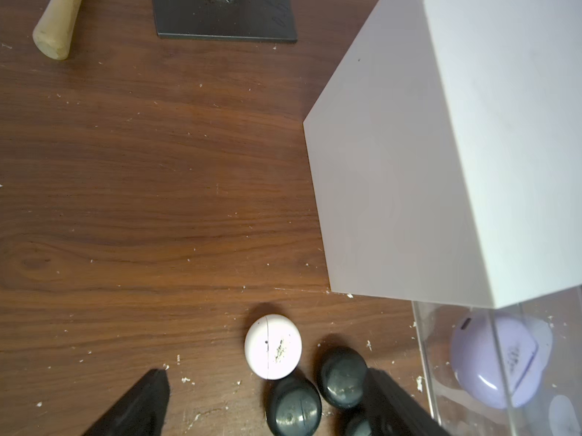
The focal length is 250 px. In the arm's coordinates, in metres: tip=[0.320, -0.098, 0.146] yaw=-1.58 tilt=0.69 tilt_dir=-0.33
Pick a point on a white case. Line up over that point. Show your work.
White case: pixel (272, 346)
Going straight down, the gripper lands at: (225, 318)
Error right in the picture ≈ 0.037 m
Error up in the picture ≈ -0.019 m
Picture right, in the arm's axes = (cos(yaw), sin(yaw)) = (cos(-1.58), sin(-1.58)) = (-0.009, -1.000)
Picture up, in the arm's axes = (-sin(yaw), cos(yaw)) = (1.000, -0.009)
Move = error right · picture right + error up · picture up = 0.037 · (-0.009, -1.000) + (-0.019) · (1.000, -0.009) = (-0.019, -0.037) m
Target = tip + move = (0.320, -0.098) + (-0.019, -0.037) = (0.301, -0.135) m
Distance to move = √((-0.019)² + (-0.037)²) = 0.042 m
Lined up already (within 0.02 m)? 0.042 ≥ 0.02, so no
